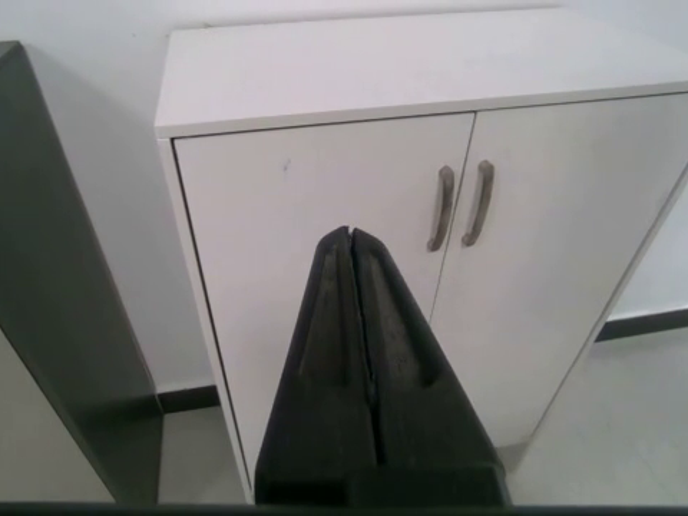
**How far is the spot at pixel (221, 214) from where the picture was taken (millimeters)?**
The spot at pixel (221, 214) sits 383 millimeters from the camera.

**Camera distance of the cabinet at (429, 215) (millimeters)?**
The estimated depth of the cabinet at (429, 215) from the camera is 449 millimeters.

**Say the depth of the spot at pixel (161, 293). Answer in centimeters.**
The depth of the spot at pixel (161, 293) is 78.9 centimeters.

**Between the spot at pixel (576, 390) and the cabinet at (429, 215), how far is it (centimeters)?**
The distance from the cabinet at (429, 215) to the spot at pixel (576, 390) is 82.3 centimeters.

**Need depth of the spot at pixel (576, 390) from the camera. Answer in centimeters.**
From the lens, the spot at pixel (576, 390) is about 106.8 centimeters away.

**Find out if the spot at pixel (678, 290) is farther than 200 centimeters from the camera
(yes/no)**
No

